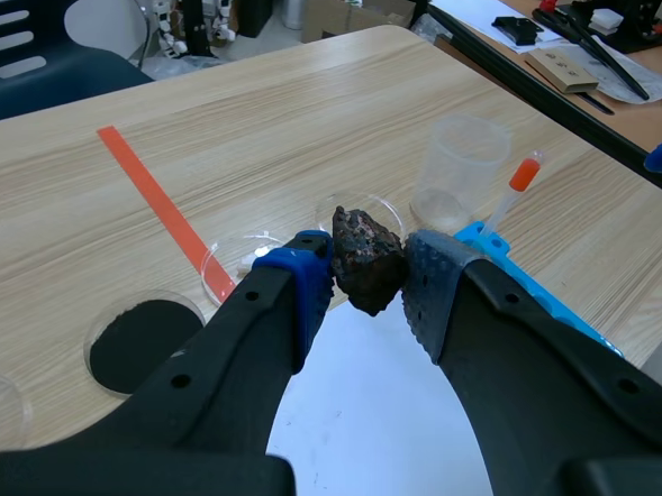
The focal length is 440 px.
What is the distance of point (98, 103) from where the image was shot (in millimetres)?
510

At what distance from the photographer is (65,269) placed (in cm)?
36.4

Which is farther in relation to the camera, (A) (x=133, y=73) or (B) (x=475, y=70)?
(A) (x=133, y=73)

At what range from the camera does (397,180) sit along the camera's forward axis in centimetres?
49.6

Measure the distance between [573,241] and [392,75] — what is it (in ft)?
1.131

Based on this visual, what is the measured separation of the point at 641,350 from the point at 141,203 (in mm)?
481

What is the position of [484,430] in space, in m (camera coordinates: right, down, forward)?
(0.037, 0.044, 0.104)

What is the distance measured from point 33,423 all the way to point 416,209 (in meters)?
0.369

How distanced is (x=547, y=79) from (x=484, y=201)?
37.8 cm

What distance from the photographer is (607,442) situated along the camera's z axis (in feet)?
0.224

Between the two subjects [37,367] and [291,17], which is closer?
[37,367]

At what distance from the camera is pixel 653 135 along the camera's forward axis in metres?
0.666

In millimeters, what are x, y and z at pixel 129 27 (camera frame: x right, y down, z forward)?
(-772, -849, 1695)

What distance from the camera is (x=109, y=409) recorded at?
0.982 feet

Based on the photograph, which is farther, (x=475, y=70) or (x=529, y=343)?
(x=475, y=70)

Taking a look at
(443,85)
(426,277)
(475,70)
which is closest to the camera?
(426,277)

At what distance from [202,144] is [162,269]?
17.4 centimetres

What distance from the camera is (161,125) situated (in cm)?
50.0

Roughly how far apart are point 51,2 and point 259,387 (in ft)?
3.940

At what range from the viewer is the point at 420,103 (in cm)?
60.6

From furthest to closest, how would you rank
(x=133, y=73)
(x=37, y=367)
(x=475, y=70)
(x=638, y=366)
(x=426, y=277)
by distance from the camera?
(x=133, y=73), (x=475, y=70), (x=638, y=366), (x=37, y=367), (x=426, y=277)

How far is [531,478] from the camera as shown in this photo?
8.6 cm

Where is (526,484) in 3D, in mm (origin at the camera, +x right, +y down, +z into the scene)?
(40, 48, 88)
